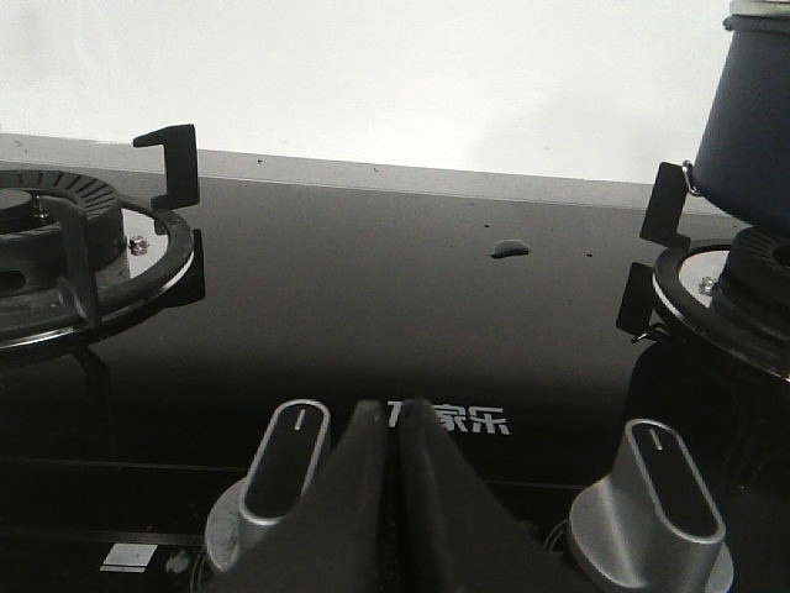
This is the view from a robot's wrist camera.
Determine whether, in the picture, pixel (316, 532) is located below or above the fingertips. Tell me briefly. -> In the picture, pixel (316, 532) is below the fingertips.
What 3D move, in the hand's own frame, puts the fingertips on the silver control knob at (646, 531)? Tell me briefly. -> Travel 6.1cm right, 3.8cm down and 1.8cm forward.
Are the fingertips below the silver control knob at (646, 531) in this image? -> No.
